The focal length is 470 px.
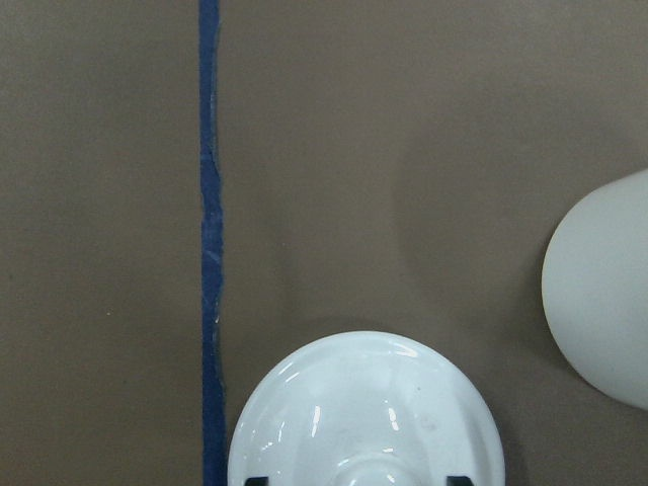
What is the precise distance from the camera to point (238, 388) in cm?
20.2

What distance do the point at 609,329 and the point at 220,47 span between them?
19.7cm

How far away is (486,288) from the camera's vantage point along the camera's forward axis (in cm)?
20.8

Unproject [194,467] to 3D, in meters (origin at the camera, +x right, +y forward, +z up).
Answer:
(-0.055, 0.198, -0.094)

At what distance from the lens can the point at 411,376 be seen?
7.42 inches

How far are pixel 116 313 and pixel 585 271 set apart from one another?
0.623 feet

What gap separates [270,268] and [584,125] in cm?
15.9

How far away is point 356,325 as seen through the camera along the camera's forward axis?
20.6cm

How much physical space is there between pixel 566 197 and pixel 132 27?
0.704ft

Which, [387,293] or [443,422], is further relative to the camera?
[387,293]

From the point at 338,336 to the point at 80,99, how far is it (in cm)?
15.8

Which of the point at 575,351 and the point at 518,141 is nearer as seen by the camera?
the point at 575,351

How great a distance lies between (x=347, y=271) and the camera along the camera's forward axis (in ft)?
0.68

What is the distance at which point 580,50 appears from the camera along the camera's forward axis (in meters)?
0.22

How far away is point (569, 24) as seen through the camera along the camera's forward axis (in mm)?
221

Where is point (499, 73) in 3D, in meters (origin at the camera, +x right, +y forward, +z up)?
(0.082, 0.219, 0.080)

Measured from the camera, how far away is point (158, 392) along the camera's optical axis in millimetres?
201

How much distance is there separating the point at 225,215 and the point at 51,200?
0.255 feet

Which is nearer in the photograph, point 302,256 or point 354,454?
point 354,454

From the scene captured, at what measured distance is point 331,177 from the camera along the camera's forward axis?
0.21 m

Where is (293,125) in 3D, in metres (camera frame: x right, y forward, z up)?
(-0.014, 0.215, 0.055)
